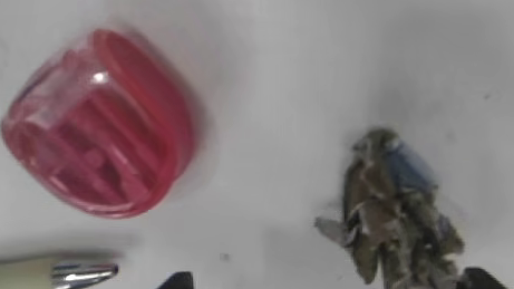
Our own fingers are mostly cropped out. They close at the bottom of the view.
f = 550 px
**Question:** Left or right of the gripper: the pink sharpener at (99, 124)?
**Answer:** Left, judging by the image.

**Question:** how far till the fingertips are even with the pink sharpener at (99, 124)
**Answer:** Looks like 2.4 centimetres.

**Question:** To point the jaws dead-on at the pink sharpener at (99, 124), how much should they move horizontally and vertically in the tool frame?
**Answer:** You'd move 5.2 centimetres left and 3.0 centimetres up.

